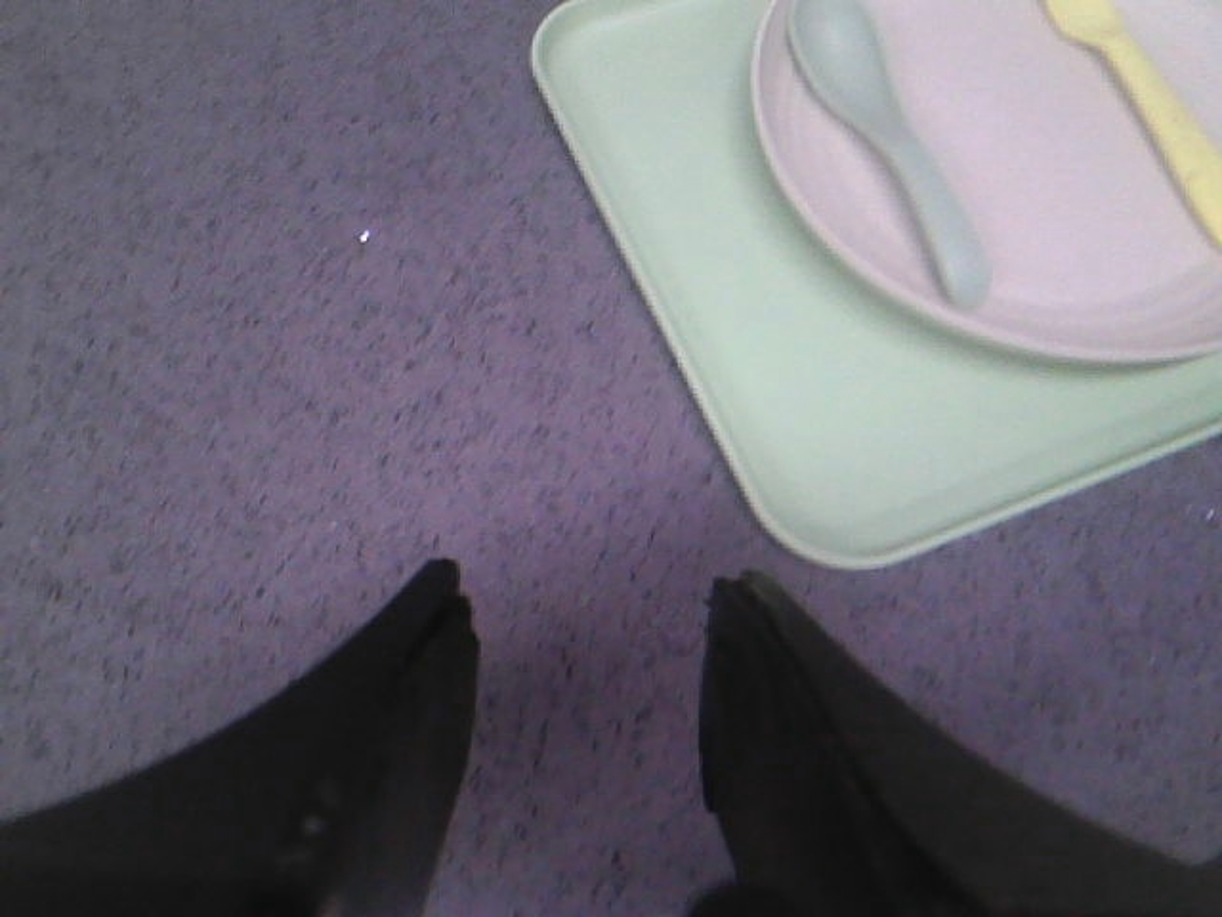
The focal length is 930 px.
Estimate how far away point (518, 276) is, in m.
0.35
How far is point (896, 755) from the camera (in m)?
0.08
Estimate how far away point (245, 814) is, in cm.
6.6
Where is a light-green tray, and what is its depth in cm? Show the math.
Pixel: (881, 438)
Edges: (542, 92), (1061, 495)
Span in the image = sqrt((1061 - 542)**2 + (495 - 92)**2) = 657 px
Physical span ~ 23.9 cm
Distance from the camera = focal length * physical span / span in the image = 930 * 23.9 / 657 = 33.8 cm
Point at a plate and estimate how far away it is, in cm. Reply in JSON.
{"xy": [1104, 266], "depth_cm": 34.7}
